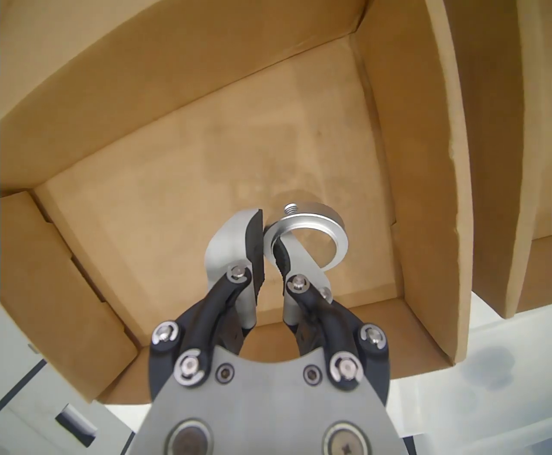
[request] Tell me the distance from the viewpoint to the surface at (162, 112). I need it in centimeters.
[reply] 14
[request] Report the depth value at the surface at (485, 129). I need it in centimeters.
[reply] 9
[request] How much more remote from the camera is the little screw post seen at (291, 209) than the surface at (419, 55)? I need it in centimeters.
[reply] 5
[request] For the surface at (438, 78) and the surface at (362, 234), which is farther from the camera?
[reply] surface at (362, 234)
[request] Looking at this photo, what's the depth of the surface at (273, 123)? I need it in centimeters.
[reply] 14
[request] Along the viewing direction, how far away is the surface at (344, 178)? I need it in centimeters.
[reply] 15
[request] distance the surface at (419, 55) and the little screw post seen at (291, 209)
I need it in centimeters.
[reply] 9
